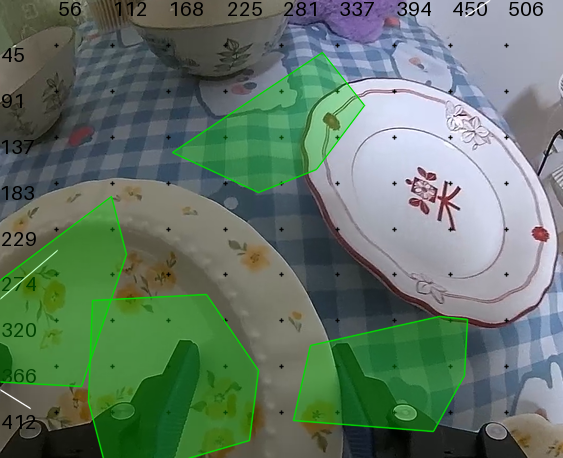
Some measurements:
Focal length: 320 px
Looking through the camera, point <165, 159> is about eight inches away.
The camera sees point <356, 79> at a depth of ten inches.
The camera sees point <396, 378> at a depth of five inches.
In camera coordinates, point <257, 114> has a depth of nine inches.
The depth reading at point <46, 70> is six inches.
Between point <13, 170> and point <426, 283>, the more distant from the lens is point <13, 170>.
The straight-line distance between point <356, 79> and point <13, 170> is twelve inches.
